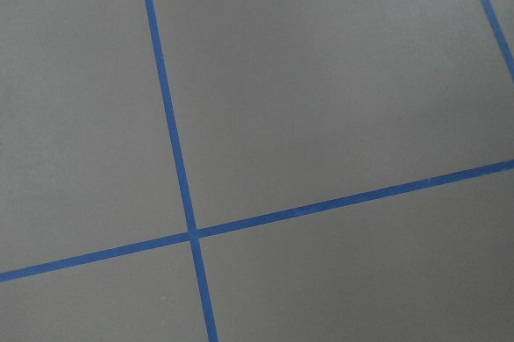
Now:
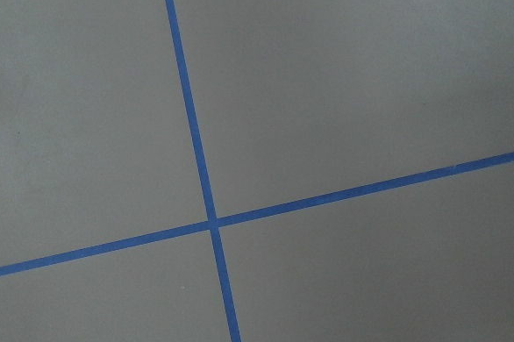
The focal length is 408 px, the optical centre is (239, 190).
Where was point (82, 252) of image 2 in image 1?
[63, 262]
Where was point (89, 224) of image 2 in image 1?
[70, 235]
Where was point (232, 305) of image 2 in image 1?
[211, 315]
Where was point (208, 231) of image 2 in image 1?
[188, 243]
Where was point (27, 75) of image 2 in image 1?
[10, 87]
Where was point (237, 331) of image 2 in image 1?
[216, 340]
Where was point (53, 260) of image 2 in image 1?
[35, 271]
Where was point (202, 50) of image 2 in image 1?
[183, 64]
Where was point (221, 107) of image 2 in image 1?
[202, 120]
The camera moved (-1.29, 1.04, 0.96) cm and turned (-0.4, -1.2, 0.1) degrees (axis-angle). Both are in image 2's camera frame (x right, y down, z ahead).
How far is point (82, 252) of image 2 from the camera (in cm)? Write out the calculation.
Match in image 1: (63, 262)
Lens distortion: small
With the camera's turn undone = (63, 262) rotated by (0.4, 1.2, -0.1) degrees = (73, 259)
Parallax in x = 73 − 82 = -9 px, too small to triangulate
Depth ≈ 45.2 cm
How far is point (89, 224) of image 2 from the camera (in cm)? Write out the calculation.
Match in image 1: (70, 235)
Lens distortion: small
With the camera's turn undone = (70, 235) rotated by (0.4, 1.2, -0.1) degrees = (80, 232)
Parallax in x = 80 − 89 = -9 px, too small to triangulate
Depth ≈ 45.8 cm
